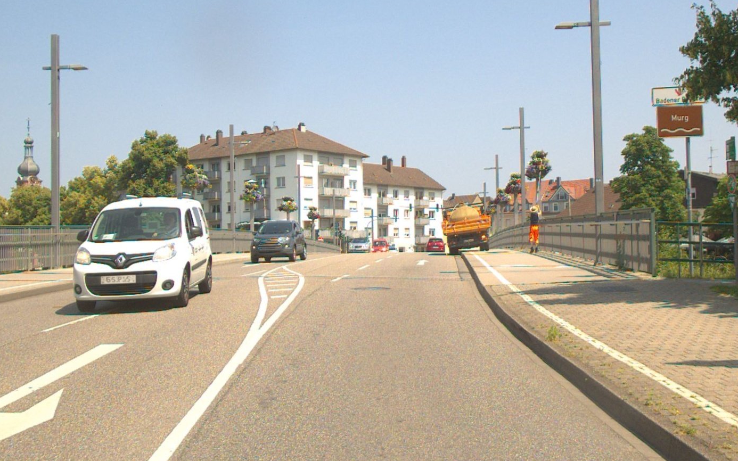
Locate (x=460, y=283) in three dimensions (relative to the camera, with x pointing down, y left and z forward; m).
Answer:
(1.09, -1.98, 18.55)

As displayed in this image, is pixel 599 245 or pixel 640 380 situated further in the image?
pixel 599 245

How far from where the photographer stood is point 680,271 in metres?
16.8

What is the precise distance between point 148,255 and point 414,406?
27.1 feet

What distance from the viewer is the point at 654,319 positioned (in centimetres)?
1043

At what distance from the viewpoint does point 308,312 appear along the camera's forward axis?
12860 mm

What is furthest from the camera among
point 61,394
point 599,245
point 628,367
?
point 599,245

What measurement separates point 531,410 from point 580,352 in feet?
6.48

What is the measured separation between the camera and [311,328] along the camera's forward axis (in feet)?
37.1

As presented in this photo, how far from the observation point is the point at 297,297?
14992mm

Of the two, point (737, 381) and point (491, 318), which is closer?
point (737, 381)

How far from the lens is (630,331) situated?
9665mm

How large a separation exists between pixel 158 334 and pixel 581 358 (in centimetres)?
515

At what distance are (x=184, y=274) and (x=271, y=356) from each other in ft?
18.4

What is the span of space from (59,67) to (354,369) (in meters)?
21.9

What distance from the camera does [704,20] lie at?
13.6 meters

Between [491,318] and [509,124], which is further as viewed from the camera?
[509,124]

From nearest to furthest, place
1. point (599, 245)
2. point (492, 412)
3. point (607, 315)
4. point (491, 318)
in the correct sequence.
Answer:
point (492, 412), point (607, 315), point (491, 318), point (599, 245)

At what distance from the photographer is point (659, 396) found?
6496 millimetres

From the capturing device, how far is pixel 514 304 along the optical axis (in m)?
13.0

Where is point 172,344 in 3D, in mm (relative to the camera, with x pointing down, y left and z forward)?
(1218, 2208, 9704)

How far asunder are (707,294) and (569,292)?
2.27 m

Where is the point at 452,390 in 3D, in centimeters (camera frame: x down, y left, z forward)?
(131, -72, 741)
